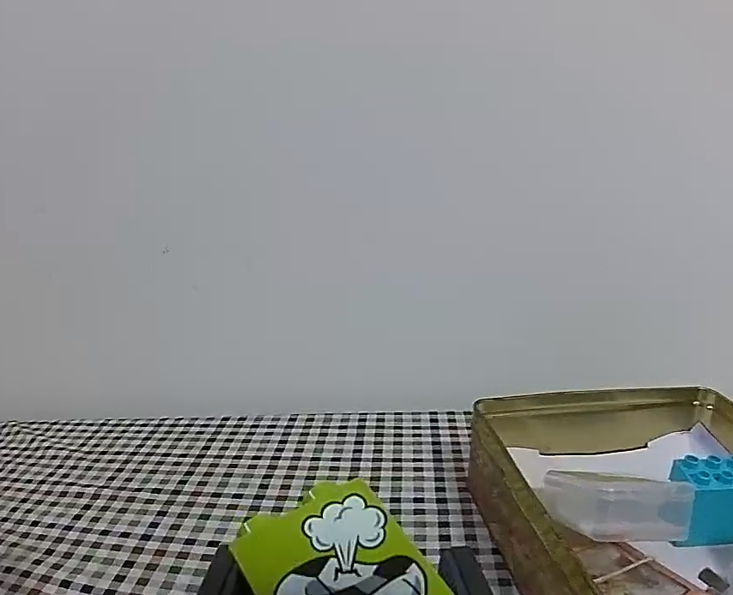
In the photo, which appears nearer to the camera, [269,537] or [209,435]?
[269,537]

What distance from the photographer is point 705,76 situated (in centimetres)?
40.4

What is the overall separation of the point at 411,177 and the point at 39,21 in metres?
0.419

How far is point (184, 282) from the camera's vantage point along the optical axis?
0.476m

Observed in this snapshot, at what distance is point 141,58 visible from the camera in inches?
17.11

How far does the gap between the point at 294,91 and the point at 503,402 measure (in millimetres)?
307

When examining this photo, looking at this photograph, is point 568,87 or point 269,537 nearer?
point 269,537

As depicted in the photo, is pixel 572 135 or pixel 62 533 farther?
pixel 572 135

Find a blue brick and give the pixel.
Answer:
[726, 502]

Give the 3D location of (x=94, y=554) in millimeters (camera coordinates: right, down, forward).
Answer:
(-177, 159, 282)

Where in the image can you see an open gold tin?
(516,519)

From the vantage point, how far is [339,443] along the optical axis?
43.2cm

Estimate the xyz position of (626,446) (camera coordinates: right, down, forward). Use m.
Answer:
(0.202, 0.105, 0.364)

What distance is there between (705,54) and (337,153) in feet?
1.217

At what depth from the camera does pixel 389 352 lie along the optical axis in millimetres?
479

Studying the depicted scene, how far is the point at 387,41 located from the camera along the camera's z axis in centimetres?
42.4

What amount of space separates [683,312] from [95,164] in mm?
579

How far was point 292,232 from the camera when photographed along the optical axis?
464mm

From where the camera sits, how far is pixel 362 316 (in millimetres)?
475
